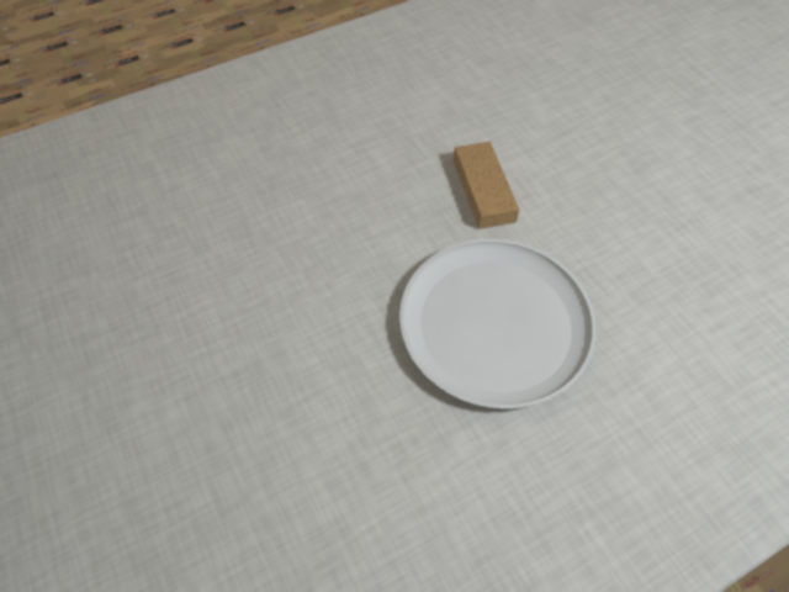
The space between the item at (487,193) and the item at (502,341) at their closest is 0.024m.
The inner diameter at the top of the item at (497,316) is 0.173m.
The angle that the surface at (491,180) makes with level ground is 0 degrees.
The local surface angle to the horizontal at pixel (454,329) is 0 degrees.
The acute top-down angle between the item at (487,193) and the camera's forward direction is 13 degrees.
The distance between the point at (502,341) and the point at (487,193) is 0.164m.
